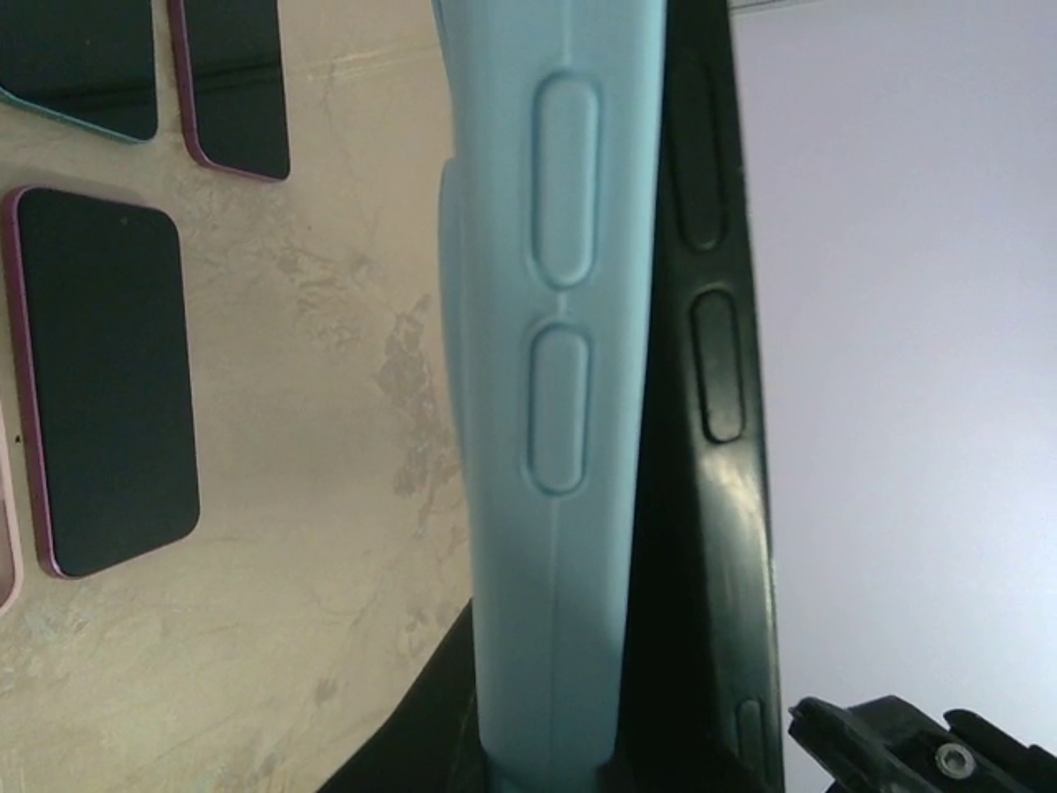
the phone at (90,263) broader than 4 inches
No
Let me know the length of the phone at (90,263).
Approx. 5.7 inches
